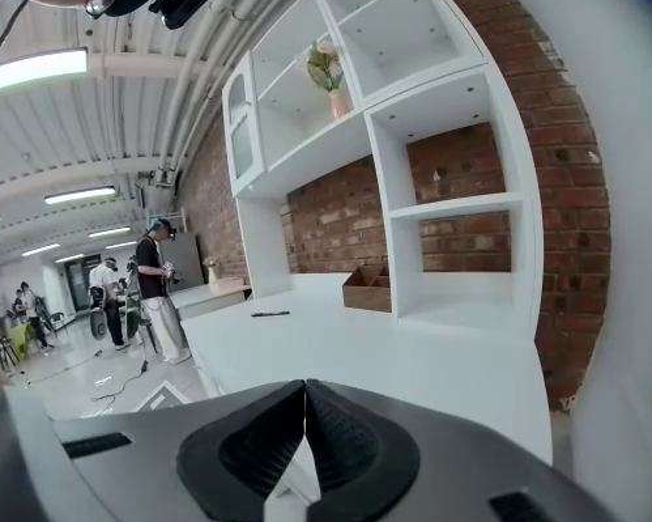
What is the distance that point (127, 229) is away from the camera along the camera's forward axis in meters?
3.191

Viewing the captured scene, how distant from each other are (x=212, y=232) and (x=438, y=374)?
240.3 centimetres

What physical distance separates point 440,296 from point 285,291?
760 millimetres

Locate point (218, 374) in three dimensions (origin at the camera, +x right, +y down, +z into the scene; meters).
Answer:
(-0.204, 0.217, 0.309)

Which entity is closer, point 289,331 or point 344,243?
point 289,331

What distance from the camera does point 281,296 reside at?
91.2 cm

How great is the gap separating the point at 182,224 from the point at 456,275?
12.028 feet

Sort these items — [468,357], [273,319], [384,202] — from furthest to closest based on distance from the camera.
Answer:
1. [273,319]
2. [384,202]
3. [468,357]

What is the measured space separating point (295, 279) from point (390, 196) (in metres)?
0.723

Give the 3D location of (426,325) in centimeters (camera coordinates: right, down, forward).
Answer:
(22.2, 13.5, 39.9)

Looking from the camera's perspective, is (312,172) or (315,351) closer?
(315,351)

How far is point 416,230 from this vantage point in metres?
0.561

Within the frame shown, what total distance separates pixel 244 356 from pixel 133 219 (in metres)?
5.214

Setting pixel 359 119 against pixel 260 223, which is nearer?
pixel 359 119

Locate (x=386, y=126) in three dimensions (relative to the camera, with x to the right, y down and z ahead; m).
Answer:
(0.159, -0.349, 0.465)

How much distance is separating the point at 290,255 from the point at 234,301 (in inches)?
25.80

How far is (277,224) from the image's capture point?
104.8 centimetres

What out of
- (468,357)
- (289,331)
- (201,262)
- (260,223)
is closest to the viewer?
(468,357)

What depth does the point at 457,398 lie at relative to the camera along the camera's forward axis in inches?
7.66

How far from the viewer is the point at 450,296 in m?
0.525

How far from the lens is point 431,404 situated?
196 mm

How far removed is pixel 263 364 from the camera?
0.341m

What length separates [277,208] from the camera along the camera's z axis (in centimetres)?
105.5
